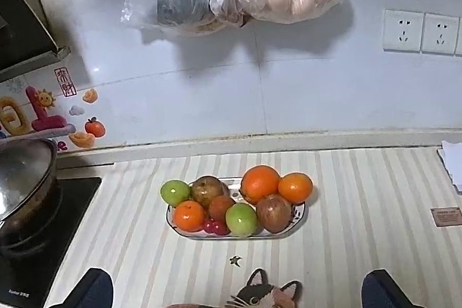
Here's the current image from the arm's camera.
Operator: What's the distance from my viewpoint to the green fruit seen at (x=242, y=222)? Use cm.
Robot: 55.4 centimeters
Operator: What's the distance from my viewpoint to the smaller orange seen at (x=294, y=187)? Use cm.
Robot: 58.4 centimeters
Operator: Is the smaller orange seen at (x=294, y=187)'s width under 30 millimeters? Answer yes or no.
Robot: no
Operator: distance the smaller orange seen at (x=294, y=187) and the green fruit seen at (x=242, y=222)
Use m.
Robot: 0.117 meters
